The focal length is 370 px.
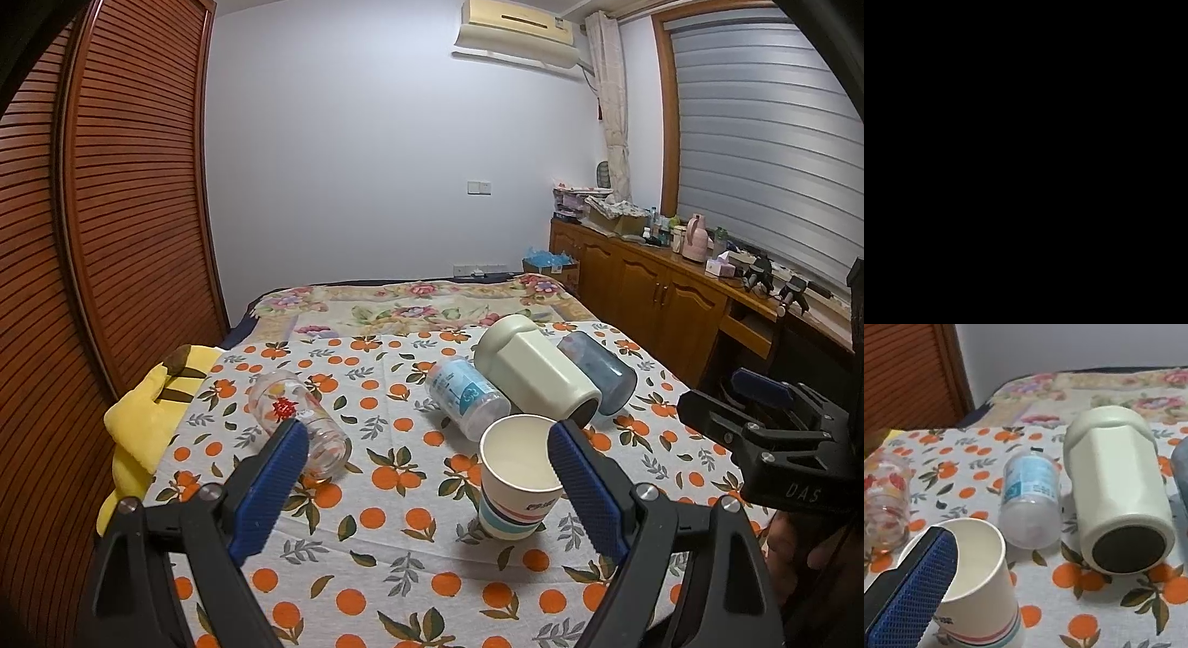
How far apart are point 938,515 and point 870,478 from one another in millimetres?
84

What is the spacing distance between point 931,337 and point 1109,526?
1.29 metres

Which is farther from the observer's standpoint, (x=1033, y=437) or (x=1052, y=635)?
(x=1033, y=437)

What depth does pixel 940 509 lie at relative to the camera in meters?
0.41

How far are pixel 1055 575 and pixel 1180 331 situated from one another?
2062mm

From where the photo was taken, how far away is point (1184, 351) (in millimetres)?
1961

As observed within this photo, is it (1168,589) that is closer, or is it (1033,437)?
(1168,589)

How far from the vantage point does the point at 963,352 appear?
2.46 meters

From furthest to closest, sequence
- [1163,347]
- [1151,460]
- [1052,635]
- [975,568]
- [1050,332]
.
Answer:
[1050,332]
[1163,347]
[1151,460]
[1052,635]
[975,568]

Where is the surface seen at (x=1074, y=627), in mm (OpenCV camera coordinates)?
(30, 102, 253)

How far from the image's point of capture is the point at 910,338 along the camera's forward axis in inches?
47.42

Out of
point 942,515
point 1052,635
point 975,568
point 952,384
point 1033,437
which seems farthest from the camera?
point 952,384

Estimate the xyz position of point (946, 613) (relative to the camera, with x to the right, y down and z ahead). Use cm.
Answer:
(-4.8, 7.3, 20.2)

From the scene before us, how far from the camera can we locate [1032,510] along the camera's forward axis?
1.001ft

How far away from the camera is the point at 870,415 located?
1.06 metres

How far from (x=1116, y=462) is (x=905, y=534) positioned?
224 millimetres

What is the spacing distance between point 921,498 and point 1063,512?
0.607 ft

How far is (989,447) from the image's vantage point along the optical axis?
1.692 ft

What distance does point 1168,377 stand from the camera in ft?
4.28

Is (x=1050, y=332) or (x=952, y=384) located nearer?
(x=952, y=384)

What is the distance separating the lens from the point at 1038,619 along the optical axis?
0.27m

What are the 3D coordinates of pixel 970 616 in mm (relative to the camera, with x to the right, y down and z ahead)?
(-34, 75, 204)

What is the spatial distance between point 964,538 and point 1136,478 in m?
0.13
